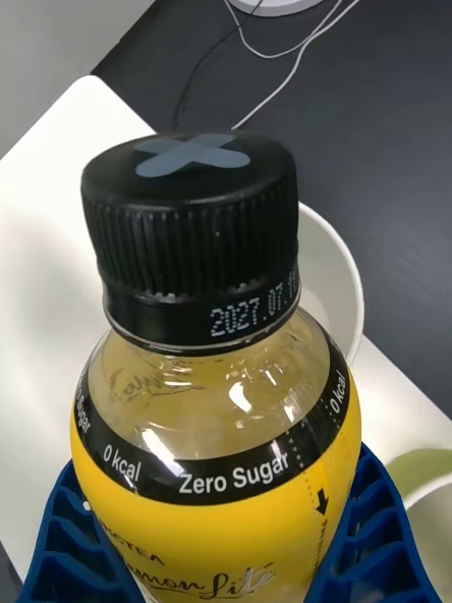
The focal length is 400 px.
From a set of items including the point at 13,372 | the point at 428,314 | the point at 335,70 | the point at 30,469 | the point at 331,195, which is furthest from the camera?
the point at 335,70

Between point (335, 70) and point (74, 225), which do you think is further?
point (335, 70)

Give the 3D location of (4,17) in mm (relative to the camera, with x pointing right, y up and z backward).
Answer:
(-757, 971, -1365)

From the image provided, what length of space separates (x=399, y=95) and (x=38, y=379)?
1388 mm

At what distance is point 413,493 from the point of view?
0.903 ft

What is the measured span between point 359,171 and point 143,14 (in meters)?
1.210

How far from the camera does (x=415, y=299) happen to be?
1.176m

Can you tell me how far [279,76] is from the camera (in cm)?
147.4

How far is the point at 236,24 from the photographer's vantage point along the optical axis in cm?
157.7

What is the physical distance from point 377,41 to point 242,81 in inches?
19.27

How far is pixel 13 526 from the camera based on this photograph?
0.598 meters

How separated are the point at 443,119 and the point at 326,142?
1.211 feet

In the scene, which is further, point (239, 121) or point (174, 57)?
point (174, 57)

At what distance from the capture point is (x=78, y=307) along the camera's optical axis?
64.9 cm

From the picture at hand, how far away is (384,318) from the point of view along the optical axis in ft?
3.893

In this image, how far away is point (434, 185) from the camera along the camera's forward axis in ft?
4.052

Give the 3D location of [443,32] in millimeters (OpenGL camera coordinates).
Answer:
(734, 910, -1343)

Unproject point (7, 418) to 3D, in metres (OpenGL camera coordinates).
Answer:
(-0.352, -0.188, -0.640)

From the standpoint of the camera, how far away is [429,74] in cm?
132.0

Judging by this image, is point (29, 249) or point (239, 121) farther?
point (239, 121)

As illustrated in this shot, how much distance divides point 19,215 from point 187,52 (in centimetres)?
125.5

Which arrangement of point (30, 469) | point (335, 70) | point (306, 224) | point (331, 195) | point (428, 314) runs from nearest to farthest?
point (306, 224) → point (30, 469) → point (428, 314) → point (331, 195) → point (335, 70)

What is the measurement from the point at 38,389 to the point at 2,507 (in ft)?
0.607
